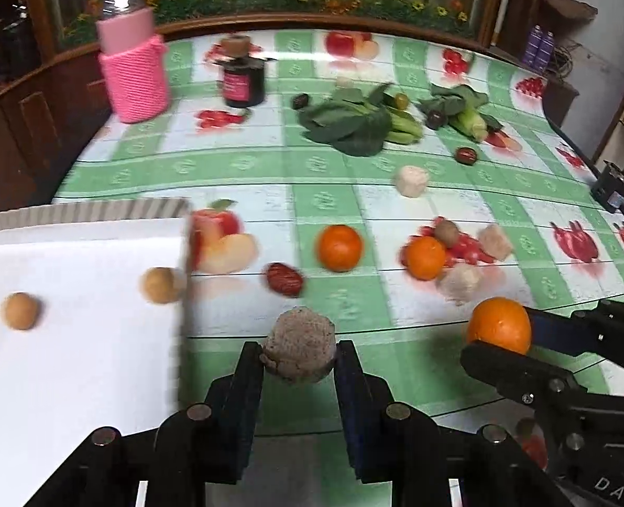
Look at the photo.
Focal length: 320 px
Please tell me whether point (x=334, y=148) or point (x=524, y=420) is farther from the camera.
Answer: point (x=334, y=148)
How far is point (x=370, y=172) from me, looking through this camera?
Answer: 299 millimeters.
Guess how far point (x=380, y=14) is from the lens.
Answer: Roughly 991 millimeters.
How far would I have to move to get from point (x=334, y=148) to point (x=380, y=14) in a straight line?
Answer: I'd say 1096 millimeters.
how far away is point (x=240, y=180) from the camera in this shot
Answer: That's 276 millimeters.
